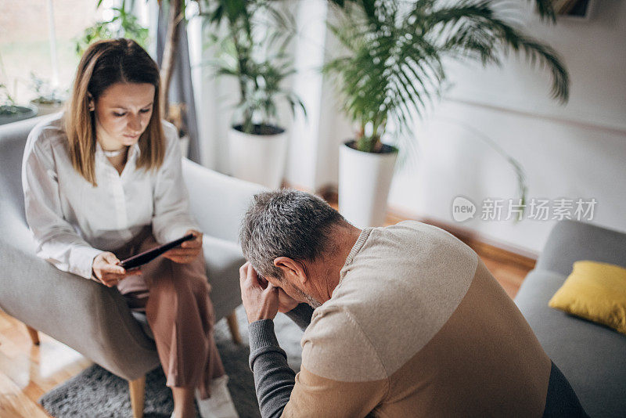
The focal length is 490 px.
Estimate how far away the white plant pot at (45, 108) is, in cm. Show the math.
Opposite edges: (31, 104), (64, 103)
True size ≈ 13.6 cm
Apparent size = sqrt((64 - 31)^2 + (104 - 103)^2) = 33 px
Distance from the camera = focal length * true size / apparent size = 490 * 13.6 / 33 = 201.9 cm
